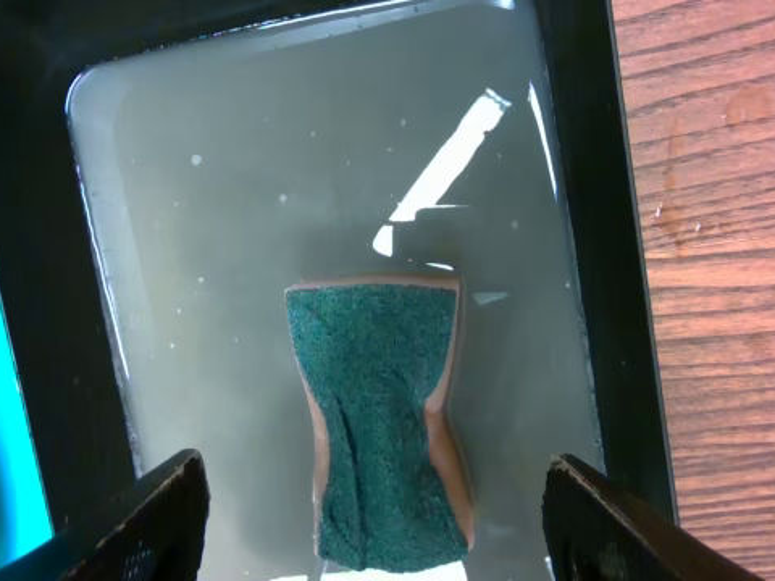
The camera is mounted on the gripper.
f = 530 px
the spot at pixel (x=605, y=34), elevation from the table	3.8 cm
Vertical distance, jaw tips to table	9.4 cm
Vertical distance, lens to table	18.5 cm
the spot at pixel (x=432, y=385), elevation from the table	2.5 cm
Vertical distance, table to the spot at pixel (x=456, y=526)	2.7 cm
